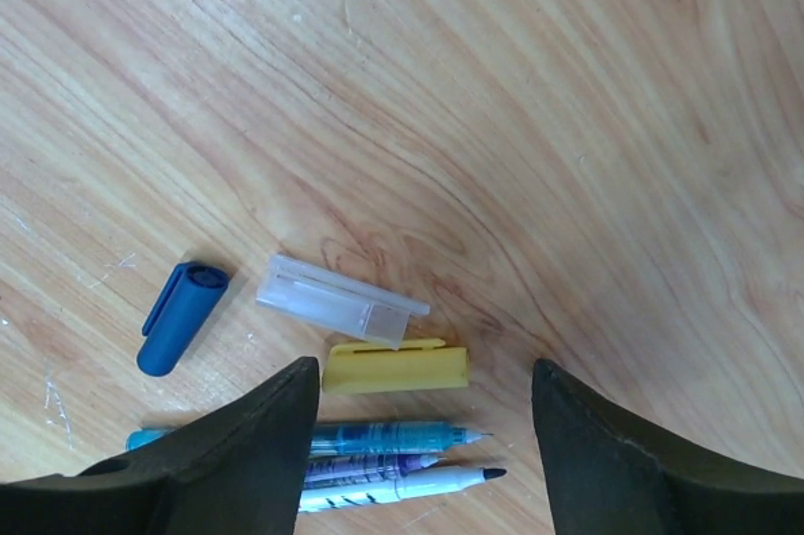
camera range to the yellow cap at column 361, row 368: 5.8 inches.
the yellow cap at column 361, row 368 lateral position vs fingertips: Left by 0.5 inches.
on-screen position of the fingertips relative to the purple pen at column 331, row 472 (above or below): Above.
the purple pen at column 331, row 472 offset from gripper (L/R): Left by 1.0 inches.
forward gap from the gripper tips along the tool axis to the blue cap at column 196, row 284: 0.4 inches.
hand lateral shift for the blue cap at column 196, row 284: Left by 2.1 inches.
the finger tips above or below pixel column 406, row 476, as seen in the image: Above.
